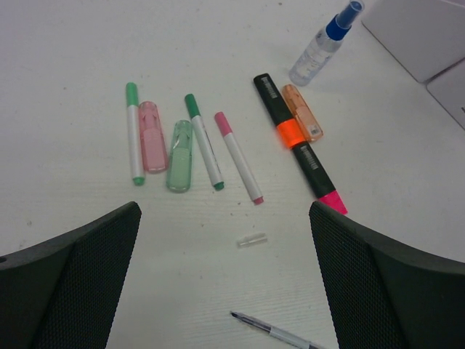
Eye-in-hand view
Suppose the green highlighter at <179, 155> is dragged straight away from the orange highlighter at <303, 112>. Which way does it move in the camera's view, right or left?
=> Left.
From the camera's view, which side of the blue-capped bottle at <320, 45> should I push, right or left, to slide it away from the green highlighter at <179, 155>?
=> Left.
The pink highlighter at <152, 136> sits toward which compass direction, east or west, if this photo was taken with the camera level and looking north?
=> West.
